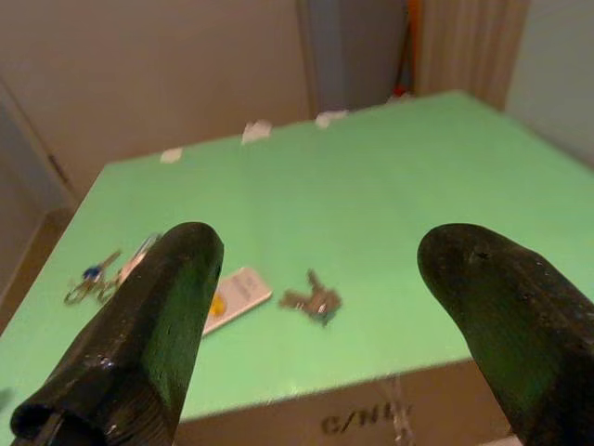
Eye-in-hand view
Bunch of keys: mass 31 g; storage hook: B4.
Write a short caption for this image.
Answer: A gripper hovers above a green tabletop with keys and other small items.
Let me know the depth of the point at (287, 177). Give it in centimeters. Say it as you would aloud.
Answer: fifty centimetres
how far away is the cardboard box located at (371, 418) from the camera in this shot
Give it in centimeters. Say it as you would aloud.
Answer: twenty-seven centimetres
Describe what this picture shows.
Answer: Two dark gripper fingers reach over a green surface holding a bunch of keys, a pale device with a yellow spot, and some small metallic items, with a brown cardboard side at the front.
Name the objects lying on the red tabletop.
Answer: The tabletop is green, not red.
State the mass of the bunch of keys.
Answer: The bunch of keys has a mass of 31 g.
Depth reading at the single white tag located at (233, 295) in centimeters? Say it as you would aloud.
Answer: thirty-four centimetres
